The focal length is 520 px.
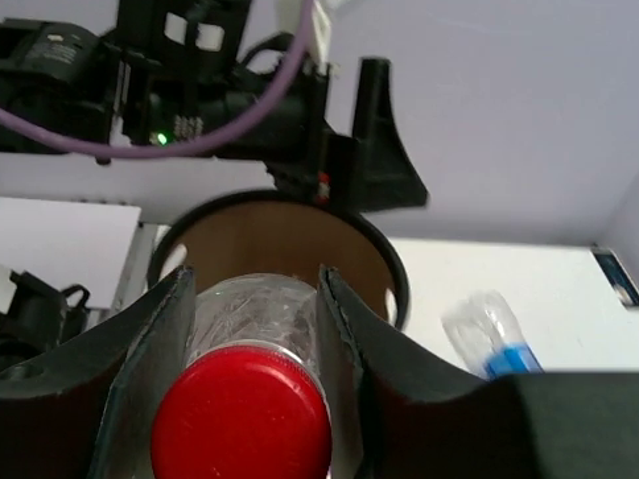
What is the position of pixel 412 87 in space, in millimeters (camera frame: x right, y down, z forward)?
(118, -194, 662)

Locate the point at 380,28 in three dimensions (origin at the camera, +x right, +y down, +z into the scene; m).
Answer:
(0.072, -0.248, 0.605)

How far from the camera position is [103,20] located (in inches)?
22.43

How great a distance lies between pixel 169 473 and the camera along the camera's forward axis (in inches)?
3.25

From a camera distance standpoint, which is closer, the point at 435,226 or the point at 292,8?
the point at 292,8

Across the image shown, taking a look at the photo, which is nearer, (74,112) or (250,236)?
(74,112)

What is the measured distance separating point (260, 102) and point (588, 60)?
1.744ft

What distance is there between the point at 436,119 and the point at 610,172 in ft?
0.94

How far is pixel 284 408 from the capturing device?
84 mm

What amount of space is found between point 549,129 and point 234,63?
559 millimetres

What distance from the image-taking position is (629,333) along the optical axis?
2.369 ft

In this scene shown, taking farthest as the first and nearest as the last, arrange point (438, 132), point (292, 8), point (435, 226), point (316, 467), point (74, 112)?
1. point (435, 226)
2. point (438, 132)
3. point (292, 8)
4. point (74, 112)
5. point (316, 467)

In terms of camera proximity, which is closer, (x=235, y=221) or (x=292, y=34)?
(x=292, y=34)

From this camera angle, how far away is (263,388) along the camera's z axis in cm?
8.4

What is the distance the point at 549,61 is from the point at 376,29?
22.2 centimetres

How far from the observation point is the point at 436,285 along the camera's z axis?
2.421ft

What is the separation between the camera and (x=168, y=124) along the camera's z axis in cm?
30.3

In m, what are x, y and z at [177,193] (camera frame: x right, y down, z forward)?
(-0.214, -0.070, 0.763)

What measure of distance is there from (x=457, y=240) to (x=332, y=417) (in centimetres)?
78.5

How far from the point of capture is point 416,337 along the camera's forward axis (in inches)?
26.46

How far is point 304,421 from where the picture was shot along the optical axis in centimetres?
8.4

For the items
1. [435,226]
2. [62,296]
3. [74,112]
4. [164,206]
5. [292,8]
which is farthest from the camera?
[435,226]
